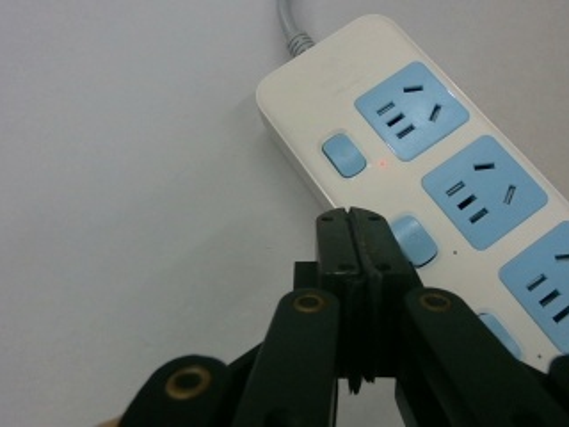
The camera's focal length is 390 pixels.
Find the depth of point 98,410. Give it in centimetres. 16.6 centimetres
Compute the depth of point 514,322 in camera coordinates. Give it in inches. 4.8 inches
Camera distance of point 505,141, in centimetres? 14.1 centimetres
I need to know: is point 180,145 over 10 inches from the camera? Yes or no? No
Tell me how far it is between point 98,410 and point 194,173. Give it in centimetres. 10.9 centimetres
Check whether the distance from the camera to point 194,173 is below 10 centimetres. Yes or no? No
